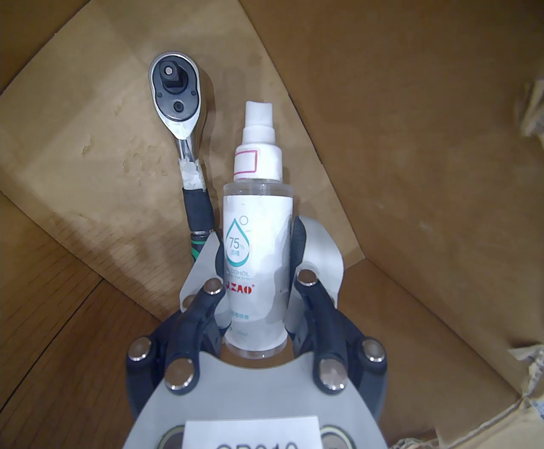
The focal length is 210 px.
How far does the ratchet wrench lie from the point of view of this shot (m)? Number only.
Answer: 0.120
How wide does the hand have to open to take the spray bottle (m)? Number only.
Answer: 0.037
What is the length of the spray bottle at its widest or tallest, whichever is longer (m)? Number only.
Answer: 0.142
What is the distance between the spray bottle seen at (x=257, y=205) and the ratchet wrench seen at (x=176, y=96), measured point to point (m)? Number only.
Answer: 0.083
